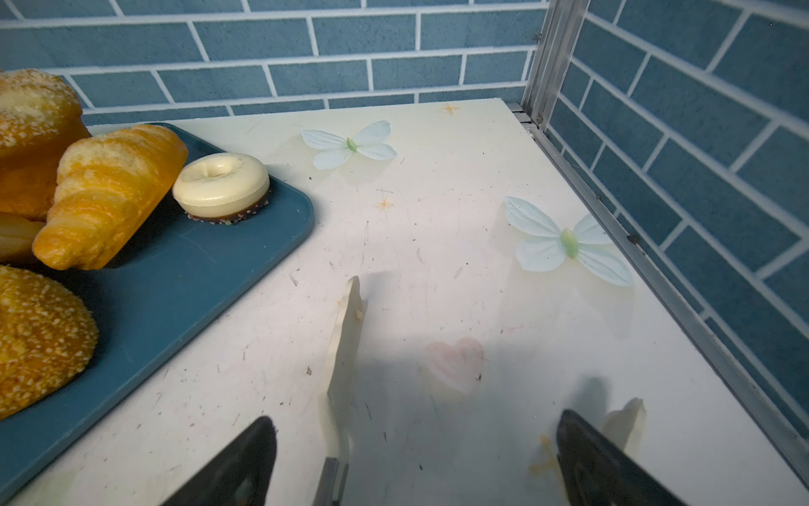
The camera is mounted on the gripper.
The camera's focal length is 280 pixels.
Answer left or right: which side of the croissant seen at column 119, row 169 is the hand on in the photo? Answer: Right.
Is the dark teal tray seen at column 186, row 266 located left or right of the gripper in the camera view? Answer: Left.
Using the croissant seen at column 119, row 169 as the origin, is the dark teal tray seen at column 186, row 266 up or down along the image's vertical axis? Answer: Down.
